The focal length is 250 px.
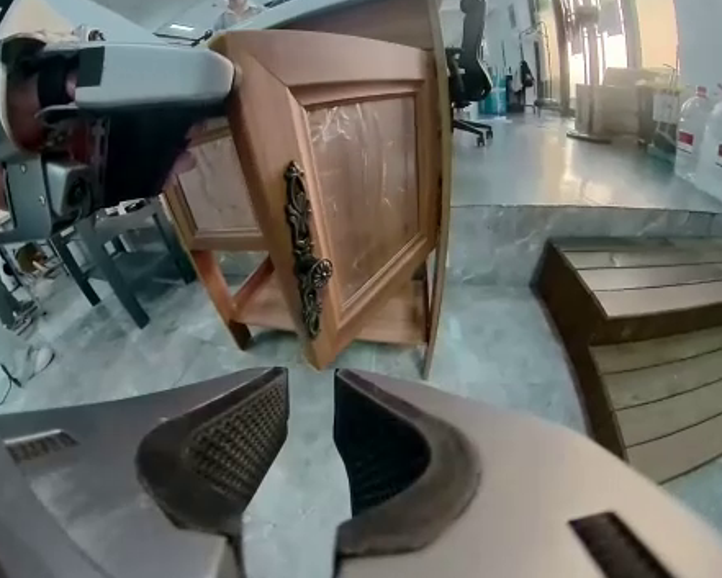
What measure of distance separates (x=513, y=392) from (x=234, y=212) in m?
0.79

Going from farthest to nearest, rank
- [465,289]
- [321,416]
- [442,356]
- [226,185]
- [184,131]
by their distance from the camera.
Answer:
1. [465,289]
2. [442,356]
3. [321,416]
4. [226,185]
5. [184,131]

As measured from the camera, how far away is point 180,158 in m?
0.12

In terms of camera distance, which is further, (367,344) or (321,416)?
(367,344)

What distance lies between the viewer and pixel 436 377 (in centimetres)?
65.8

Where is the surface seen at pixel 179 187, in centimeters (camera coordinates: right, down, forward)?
(-37.7, -20.6, 40.0)

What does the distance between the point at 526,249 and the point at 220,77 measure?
90.5 centimetres

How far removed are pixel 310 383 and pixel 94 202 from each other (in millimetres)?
637

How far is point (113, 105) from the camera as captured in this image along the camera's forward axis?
0.05 m

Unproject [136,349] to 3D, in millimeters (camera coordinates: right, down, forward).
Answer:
(-882, 288, 757)

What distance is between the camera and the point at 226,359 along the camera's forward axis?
72.0cm

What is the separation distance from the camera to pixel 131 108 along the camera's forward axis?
0.06m

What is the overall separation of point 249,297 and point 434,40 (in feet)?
2.59

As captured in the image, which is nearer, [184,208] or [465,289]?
[184,208]

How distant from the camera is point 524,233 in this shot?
2.355 feet

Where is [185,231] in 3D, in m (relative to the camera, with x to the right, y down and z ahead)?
(-0.403, -0.124, 0.471)

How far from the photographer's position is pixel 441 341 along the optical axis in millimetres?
736

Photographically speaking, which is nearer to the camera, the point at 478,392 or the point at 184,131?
the point at 184,131

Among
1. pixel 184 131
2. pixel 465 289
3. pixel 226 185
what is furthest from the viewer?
pixel 465 289

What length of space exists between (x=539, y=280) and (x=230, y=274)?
129.9 cm

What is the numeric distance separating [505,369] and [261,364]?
2.264 feet

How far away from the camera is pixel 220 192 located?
402 mm

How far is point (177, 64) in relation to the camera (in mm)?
60
